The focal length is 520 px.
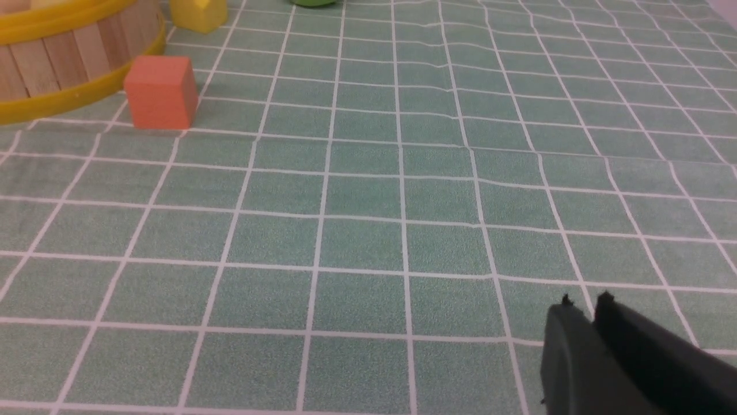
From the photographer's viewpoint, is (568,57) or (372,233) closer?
(372,233)

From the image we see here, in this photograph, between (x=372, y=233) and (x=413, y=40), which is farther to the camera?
(x=413, y=40)

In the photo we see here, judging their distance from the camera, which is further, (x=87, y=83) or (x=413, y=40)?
(x=413, y=40)

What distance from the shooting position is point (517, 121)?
40.0cm

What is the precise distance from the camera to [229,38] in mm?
459

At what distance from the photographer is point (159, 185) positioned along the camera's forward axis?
320mm

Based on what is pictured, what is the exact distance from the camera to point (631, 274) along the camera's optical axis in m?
0.294

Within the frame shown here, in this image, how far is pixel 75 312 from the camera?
0.253 metres

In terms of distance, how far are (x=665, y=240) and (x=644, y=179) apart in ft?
0.189

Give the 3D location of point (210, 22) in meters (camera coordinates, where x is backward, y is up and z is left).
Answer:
(-0.461, 0.171, 0.148)

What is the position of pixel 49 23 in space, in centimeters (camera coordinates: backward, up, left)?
(-32.7, 12.1, 20.6)

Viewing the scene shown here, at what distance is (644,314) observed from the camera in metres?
0.273

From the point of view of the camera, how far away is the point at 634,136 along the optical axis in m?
0.394

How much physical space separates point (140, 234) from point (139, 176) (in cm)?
5.1

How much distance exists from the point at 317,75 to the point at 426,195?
16.2cm

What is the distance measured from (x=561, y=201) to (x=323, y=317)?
17.3cm

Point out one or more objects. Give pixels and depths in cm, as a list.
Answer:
- basket (69, 52): 34.4 cm

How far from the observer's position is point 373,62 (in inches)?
17.79
